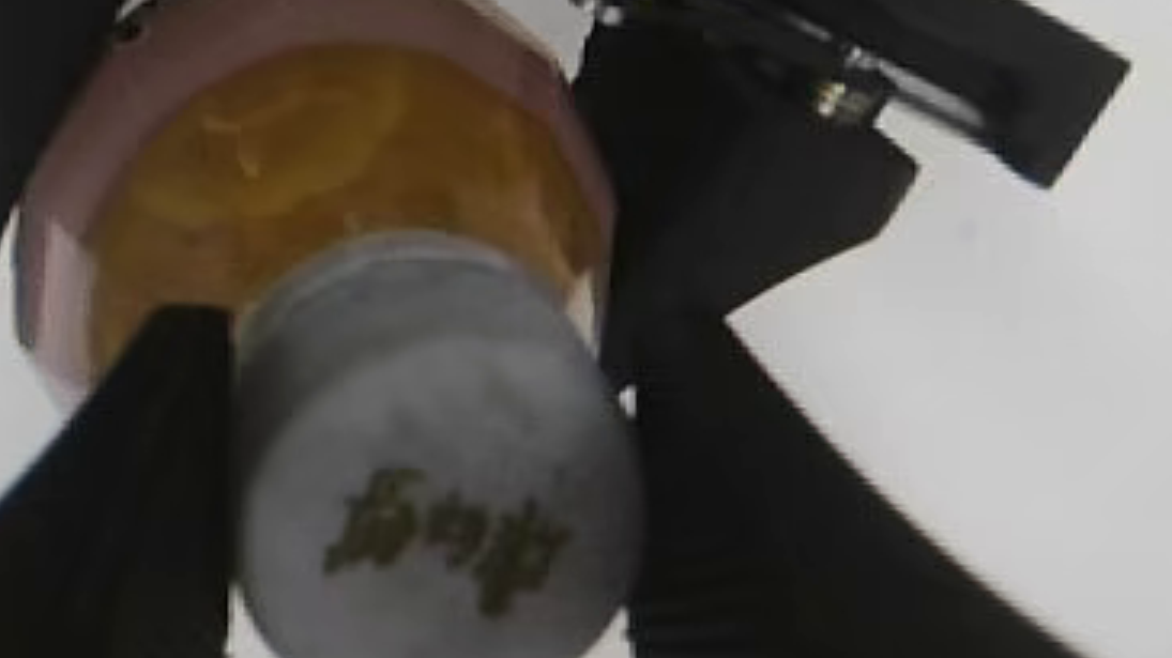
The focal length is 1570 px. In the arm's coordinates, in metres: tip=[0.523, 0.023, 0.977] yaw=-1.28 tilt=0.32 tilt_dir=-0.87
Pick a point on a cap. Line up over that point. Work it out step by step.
Cap: pixel (438, 515)
Where the gripper would land: (439, 432)
Gap right in the picture ≈ -0.005 m
Gap up in the picture ≈ 0.001 m
Picture right, in the arm's axes = (cos(yaw), sin(yaw)) = (cos(-1.28), sin(-1.28)) = (0.287, -0.958)
Picture up, in the arm's axes = (-sin(yaw), cos(yaw)) = (0.958, 0.287)
Move = gap right * picture right + gap up * picture up = -0.005 * (0.287, -0.958) + 0.001 * (0.958, 0.287) = (0.000, 0.005) m
Target = tip + move = (0.523, 0.023) + (0.000, 0.005) = (0.523, 0.028) m
Length of the move = sqrt(0.000^2 + 0.005^2) = 0.005 m
Lined up before moving (within 0.02 m)? 0.005 < 0.02, so yes
